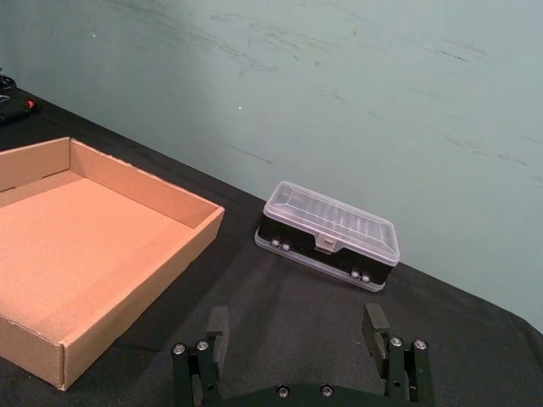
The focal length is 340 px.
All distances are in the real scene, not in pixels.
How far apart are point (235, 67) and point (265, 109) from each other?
107mm

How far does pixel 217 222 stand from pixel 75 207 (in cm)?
14.3

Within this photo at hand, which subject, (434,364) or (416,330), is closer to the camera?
(434,364)

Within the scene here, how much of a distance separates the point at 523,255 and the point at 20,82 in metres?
1.27

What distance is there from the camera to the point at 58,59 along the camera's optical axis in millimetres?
832

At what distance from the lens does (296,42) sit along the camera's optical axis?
0.64m

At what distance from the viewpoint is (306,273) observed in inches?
14.39

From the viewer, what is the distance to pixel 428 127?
2.002 ft

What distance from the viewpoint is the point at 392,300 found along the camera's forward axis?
37.1 centimetres

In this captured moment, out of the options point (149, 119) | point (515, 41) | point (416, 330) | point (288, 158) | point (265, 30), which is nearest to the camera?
point (416, 330)

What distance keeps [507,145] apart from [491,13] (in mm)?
215

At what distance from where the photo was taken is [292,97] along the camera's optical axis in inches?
26.57

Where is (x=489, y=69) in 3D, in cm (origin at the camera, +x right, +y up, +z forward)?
(36.1, 22.4, 54.7)

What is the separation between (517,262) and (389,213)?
0.837 ft

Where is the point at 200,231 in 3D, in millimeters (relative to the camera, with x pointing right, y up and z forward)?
(-64, -25, 304)

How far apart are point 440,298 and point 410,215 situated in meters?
0.30

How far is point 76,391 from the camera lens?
0.639ft

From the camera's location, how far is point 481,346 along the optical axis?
355mm

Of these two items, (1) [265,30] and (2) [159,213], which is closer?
(2) [159,213]

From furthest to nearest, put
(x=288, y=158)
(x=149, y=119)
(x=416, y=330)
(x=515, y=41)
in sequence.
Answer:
(x=149, y=119) > (x=288, y=158) > (x=515, y=41) > (x=416, y=330)

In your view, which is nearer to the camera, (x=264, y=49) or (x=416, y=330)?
(x=416, y=330)

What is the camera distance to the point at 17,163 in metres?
0.33

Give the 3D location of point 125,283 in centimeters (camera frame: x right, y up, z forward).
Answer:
(-11.9, -6.5, 27.3)
